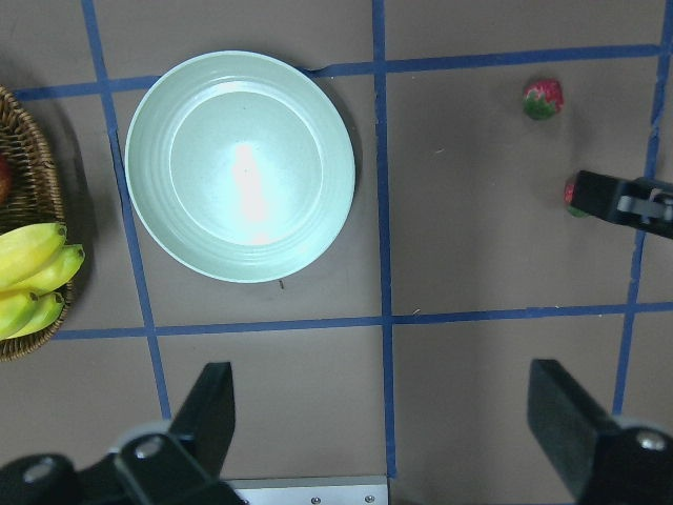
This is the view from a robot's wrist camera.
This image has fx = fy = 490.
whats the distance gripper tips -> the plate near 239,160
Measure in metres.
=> 0.319
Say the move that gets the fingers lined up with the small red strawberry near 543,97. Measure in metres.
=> 0.141 right, 0.110 up
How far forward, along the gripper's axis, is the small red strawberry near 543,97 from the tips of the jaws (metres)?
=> 0.266
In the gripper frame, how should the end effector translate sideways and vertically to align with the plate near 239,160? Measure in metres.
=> 0.112 left, 0.060 up
